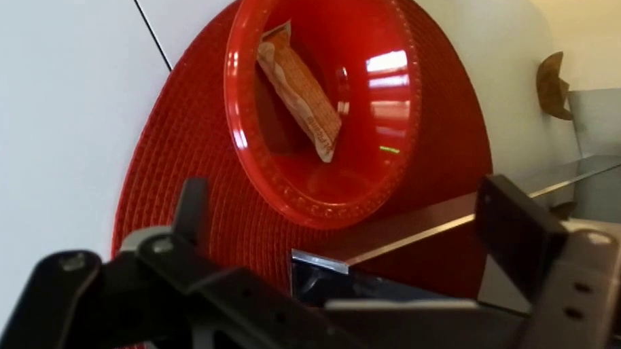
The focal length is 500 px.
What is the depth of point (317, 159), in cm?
31.0
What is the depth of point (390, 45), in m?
0.30
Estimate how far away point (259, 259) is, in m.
0.29
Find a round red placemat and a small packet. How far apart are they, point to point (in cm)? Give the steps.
Round red placemat: pixel (185, 150), depth ≈ 25.9 cm
Small packet: pixel (291, 79), depth ≈ 28.7 cm
Gap in the image plane ≈ 7.0 cm
Depth gap = 28.7 − 25.9 = 2.8 cm
Straight-line distance = √(gap in the image plane² + depth gap²) = √(7.0² + 2.8²) = 7.5 cm
